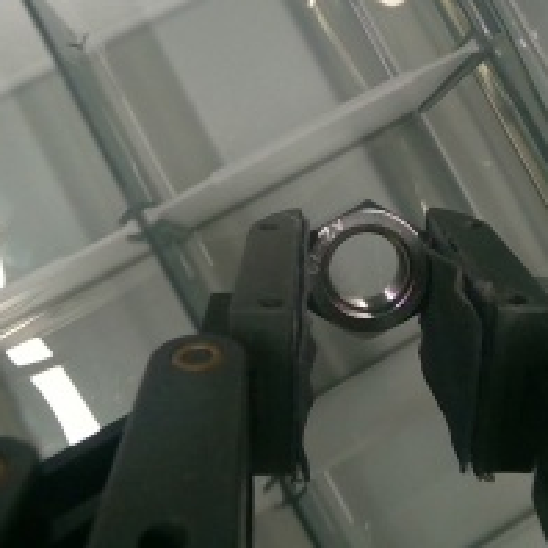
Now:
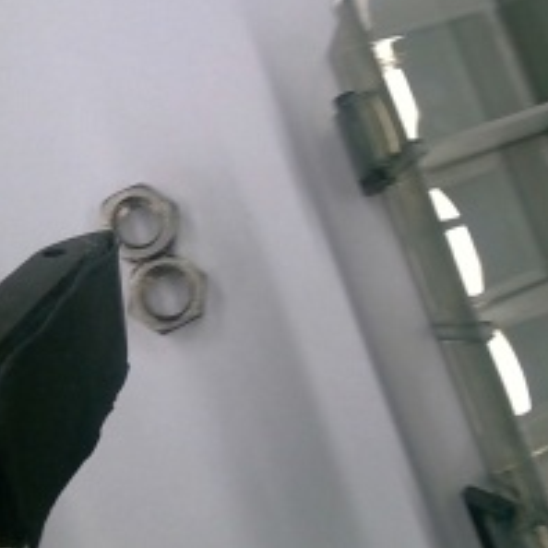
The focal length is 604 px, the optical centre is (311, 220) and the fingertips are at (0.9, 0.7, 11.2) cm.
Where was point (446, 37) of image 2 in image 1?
[14, 115]
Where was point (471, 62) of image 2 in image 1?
[58, 147]
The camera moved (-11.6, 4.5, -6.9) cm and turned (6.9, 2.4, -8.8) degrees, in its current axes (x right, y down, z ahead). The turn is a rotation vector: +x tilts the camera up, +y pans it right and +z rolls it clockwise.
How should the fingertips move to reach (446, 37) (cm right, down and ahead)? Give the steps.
Match in image 1: (14, 115)
Lens distortion: small
Corrected for the turn = (14, 115) rotated by (-6.9, -2.4, 8.8) degrees = (2, 141)
Shift in x = 2 - 446 = -444 px
Pixels from centre = 2 - 311 = -309 px
Depth = (focal length · move right - pixels from centre · move ahead) / shift = (604 · (-11.6) - (-309) · (-6.9)) / (-444) = (-7006.4 - 2132.1) / (-444) = -9138.5 / (-444) = 20.6 cm
Right of the camera = (x - centre x) · depth / focal length = (446 - 311) · 20.6 / 604 = 4.6 cm
Down from the camera = (y - centre y) · depth / focal length = (37 - 220) · 20.6 / 604 = -6.2 cm
Offset = (right, down, depth) - fingertips = (4.6, -6.2, 20.6) - (0.9, 0.7, 11.2) = (3.7, -6.9, 9.4) cm
Between the fingers? no
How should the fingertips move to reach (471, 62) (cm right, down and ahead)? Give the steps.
Match in image 1: (58, 147)
Lens distortion: small
Corrected for the turn = (58, 147) rotated by (-6.9, -2.4, 8.8) degrees = (40, 179)
Shift in x = 40 - 471 = -431 px
Pixels from centre = 40 - 311 = -271 px
Depth = (focal length · move right - pixels from centre · move ahead) / shift = (604 · (-11.6) - (-271) · (-6.9)) / (-431) = (-7006.4 - 1869.9) / (-431) = -8876.3 / (-431) = 20.6 cm
Right of the camera = (x - centre x) · depth / focal length = (471 - 311) · 20.6 / 604 = 5.5 cm
Down from the camera = (y - centre y) · depth / focal length = (62 - 220) · 20.6 / 604 = -5.4 cm
Offset = (right, down, depth) - fingertips = (5.5, -5.4, 20.6) - (0.9, 0.7, 11.2) = (4.6, -6.1, 9.4) cm
Between the fingers? no
